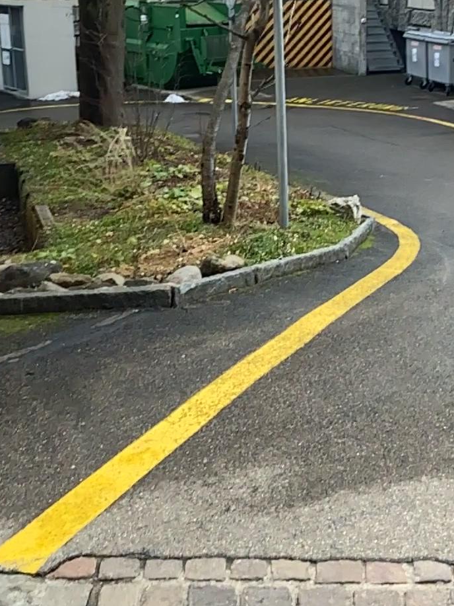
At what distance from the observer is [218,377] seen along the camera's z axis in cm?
427

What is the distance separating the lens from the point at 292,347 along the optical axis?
4.63m

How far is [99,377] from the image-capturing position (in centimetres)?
427

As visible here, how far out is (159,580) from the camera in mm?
2839

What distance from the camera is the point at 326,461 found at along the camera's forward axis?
3492mm

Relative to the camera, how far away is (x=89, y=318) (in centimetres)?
508

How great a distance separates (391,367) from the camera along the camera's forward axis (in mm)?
4403
